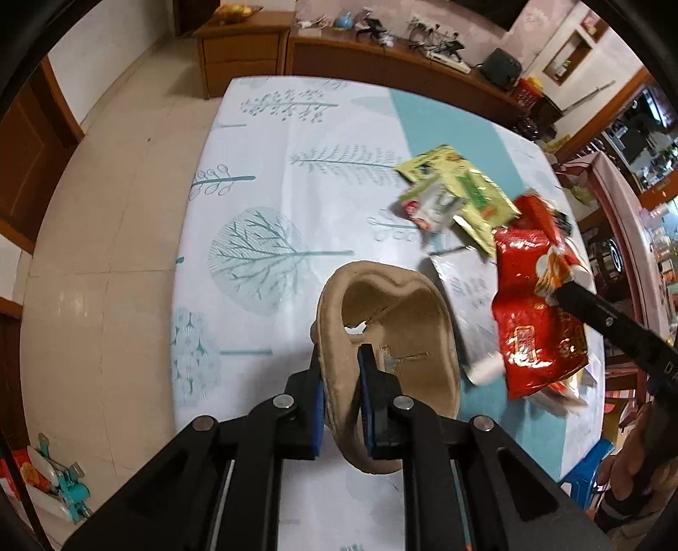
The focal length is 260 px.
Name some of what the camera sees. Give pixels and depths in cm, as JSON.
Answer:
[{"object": "table", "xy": [263, 170], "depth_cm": 24.0}, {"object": "brown moulded-pulp tray", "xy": [390, 339], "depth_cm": 15.8}]

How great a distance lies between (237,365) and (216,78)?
61.33 inches

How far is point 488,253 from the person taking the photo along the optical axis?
0.817ft

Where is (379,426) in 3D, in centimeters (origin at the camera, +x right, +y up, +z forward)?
(1.3, -4.2, 7.0)

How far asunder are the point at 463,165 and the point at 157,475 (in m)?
0.366

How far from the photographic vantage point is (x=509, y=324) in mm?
121

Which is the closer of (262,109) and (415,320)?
(415,320)

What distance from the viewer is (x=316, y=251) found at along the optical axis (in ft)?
0.742

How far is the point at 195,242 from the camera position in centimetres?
20.7

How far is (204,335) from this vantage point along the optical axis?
7.39 inches

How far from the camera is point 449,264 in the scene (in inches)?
9.37

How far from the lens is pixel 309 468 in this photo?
0.566 ft

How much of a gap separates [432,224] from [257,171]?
18.5 centimetres

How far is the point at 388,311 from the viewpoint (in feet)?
0.485

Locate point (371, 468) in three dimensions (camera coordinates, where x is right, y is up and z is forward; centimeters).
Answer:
(1.4, -7.5, 8.8)

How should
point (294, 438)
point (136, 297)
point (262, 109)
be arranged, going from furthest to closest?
1. point (136, 297)
2. point (262, 109)
3. point (294, 438)

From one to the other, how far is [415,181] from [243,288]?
0.690 feet

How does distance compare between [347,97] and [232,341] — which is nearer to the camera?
[232,341]
